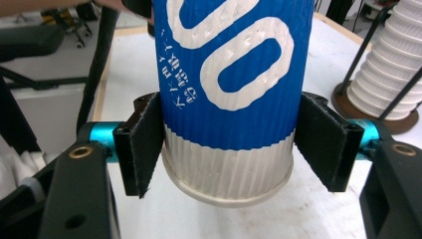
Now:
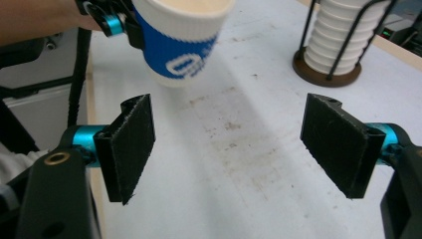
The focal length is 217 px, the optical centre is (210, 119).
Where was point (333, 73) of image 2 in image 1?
[386, 117]
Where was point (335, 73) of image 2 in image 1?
[388, 117]
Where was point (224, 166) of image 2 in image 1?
[241, 217]
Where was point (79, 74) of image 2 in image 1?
[93, 77]
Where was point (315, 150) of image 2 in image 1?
on the gripper
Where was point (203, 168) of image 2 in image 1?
[215, 215]
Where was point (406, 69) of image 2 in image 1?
out of view
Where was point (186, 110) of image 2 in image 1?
hidden
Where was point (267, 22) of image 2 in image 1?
hidden
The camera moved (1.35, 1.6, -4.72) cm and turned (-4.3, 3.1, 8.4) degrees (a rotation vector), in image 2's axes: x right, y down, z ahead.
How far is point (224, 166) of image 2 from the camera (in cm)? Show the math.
Match in image 1: (241, 217)
Lens distortion: small
Without the rotation = (241, 217) rotated by (4.3, -3.1, -8.4) degrees = (241, 193)
Parallax in y = 193 - 166 = 27 px
Pixels from centre = 193 - 119 = 74 px
Depth = (focal length × move down - pixels from centre × move ahead) / parallax = (217 × 1.6 - 74 × (-4.72)) / 27 = (347.2 - (-349.28)) / 27 = 696.48 / 27 = 25.8 cm
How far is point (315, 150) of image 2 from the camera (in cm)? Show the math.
Match in image 1: it moves with the camera, so can't triangulate
Depth ≈ 10.1 cm
